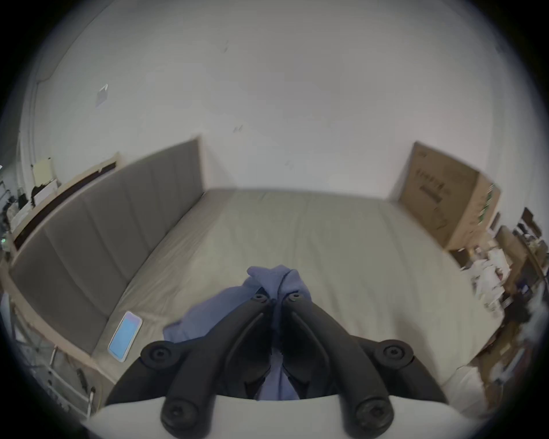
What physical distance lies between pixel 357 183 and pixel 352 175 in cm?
7.8

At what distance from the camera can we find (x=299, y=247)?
0.648 metres

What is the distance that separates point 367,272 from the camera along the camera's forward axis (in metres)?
0.525

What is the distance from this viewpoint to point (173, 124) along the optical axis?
0.872 meters

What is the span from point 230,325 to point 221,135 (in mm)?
1095

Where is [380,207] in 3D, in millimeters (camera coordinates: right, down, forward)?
(729, -85, 977)

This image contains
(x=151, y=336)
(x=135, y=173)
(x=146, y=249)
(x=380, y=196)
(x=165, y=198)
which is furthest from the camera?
(x=380, y=196)

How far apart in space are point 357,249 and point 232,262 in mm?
510

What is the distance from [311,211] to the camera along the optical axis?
89.4cm

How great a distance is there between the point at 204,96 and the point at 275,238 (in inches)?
38.23

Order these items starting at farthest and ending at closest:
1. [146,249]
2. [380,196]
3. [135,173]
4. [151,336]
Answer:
[380,196], [146,249], [135,173], [151,336]

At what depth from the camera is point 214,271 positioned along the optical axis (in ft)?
1.740

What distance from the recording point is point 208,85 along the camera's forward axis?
0.743 m

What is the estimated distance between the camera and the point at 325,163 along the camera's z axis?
100.4cm

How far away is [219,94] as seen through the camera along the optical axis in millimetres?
783

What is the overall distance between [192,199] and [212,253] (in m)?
0.469

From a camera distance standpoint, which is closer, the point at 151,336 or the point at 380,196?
the point at 151,336

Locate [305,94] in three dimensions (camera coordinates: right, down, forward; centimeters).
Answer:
(18.0, -73.7, 77.5)

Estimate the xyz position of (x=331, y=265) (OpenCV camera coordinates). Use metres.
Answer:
(0.208, 0.168, 0.563)

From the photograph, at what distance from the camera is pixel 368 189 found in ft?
3.527

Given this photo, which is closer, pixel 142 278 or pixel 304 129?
pixel 142 278

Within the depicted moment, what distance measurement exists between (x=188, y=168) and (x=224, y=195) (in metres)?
0.303

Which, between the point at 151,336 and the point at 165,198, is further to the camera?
the point at 165,198
